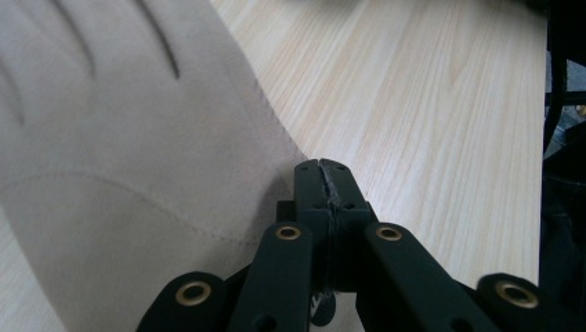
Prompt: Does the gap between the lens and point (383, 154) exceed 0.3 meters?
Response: no

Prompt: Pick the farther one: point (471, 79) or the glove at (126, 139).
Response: point (471, 79)

